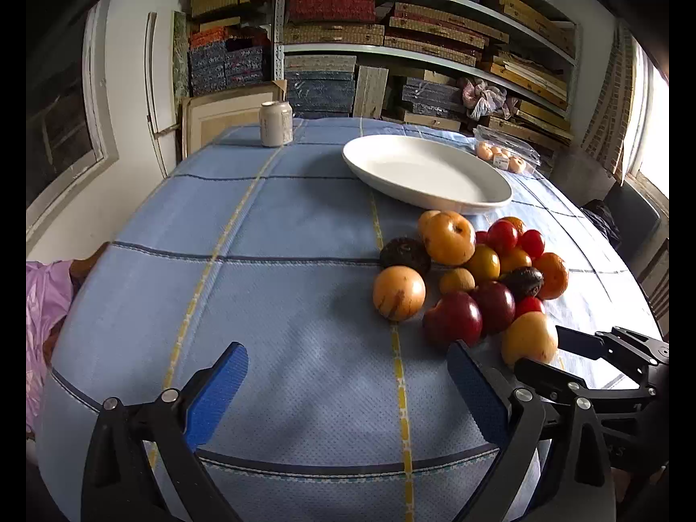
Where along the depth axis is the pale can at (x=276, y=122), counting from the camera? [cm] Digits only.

38

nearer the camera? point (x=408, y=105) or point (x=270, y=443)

point (x=270, y=443)

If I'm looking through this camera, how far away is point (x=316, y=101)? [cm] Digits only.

114

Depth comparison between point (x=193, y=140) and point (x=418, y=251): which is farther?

point (x=193, y=140)

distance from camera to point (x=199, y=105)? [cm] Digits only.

99

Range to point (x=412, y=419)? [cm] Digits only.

13

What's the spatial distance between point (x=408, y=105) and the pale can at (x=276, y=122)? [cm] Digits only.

112

